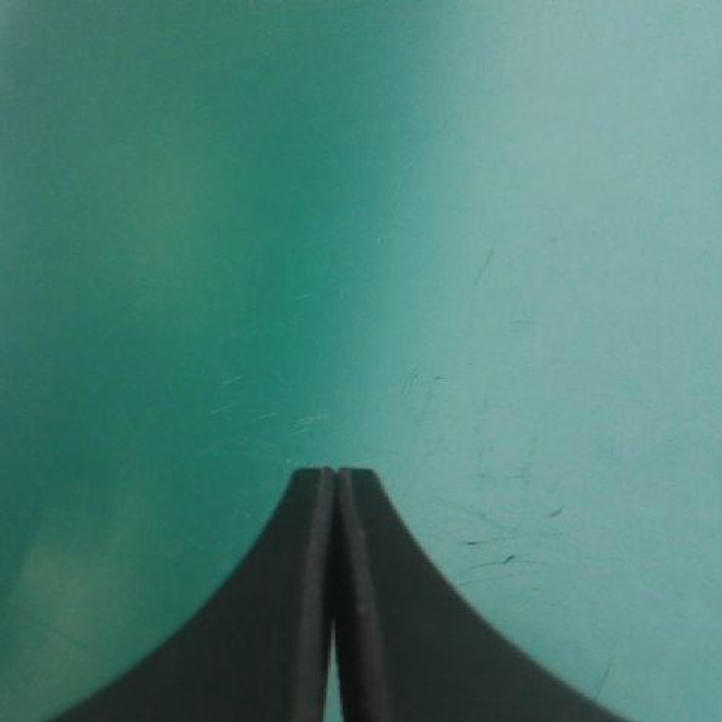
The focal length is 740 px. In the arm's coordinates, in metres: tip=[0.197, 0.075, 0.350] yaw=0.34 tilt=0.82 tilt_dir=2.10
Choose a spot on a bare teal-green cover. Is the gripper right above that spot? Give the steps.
Bare teal-green cover: at (524, 226)
Spot straight below the gripper: (435, 625)
Gap right in the picture ≈ 0.063 m
Gap up in the picture ≈ 0.220 m
Picture right, in the arm's axes = (cos(yaw), sin(yaw)) = (cos(0.34), sin(0.34)) = (0.943, 0.333)
Picture up, in the arm's axes = (-sin(yaw), cos(yaw)) = (-0.333, 0.943)
Move = gap right × picture right + gap up × picture up = 0.063 × (0.943, 0.333) + 0.220 × (-0.333, 0.943) = (-0.014, 0.228) m
New position = tip + move = (0.197, 0.075) + (-0.014, 0.228) = (0.183, 0.303) m
Distance to move = √((-0.014)² + 0.228²) = 0.228 m
Lined up (within 0.02 m)? 0.228 ≥ 0.02, so no
